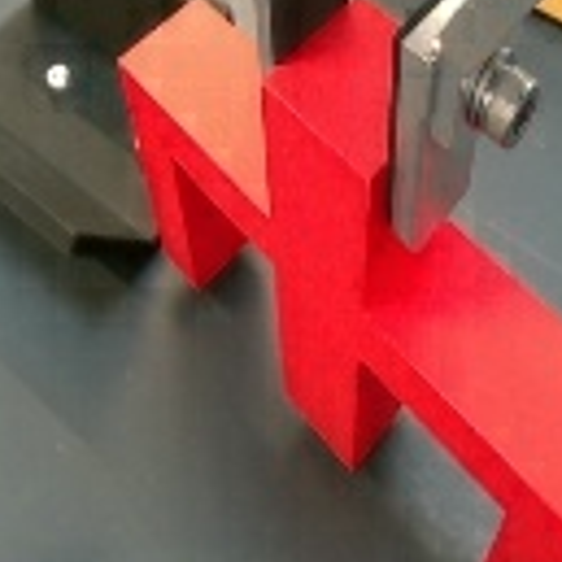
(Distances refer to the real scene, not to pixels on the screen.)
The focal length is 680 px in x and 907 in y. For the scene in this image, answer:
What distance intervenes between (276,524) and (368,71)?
0.372ft

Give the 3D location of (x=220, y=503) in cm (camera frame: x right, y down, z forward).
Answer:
(-1.9, 5.2, 21.5)

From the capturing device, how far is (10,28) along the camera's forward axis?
311mm

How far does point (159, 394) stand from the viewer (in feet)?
0.765

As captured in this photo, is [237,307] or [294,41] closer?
[294,41]

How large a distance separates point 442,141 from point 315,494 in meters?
0.119

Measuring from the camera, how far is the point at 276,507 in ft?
0.699

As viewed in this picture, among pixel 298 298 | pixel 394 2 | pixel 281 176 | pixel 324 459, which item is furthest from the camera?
pixel 394 2

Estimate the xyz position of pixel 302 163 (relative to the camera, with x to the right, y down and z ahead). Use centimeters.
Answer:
(0.5, -1.9, 14.8)

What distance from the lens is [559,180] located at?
0.867 feet

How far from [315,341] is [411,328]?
0.132ft

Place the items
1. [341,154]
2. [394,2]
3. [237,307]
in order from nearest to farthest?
[341,154]
[237,307]
[394,2]

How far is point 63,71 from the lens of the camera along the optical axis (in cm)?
28.5

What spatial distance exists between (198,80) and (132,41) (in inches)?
3.95

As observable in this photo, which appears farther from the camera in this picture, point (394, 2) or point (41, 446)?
point (394, 2)

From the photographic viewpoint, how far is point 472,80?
0.368 ft

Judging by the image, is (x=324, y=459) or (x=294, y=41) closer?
(x=294, y=41)

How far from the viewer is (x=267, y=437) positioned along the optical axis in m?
0.223

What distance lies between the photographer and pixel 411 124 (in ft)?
0.398

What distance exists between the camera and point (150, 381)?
0.773 ft

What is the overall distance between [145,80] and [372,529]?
121mm

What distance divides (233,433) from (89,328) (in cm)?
6.2

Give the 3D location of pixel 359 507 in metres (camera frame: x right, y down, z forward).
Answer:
(0.025, 0.053, 0.211)
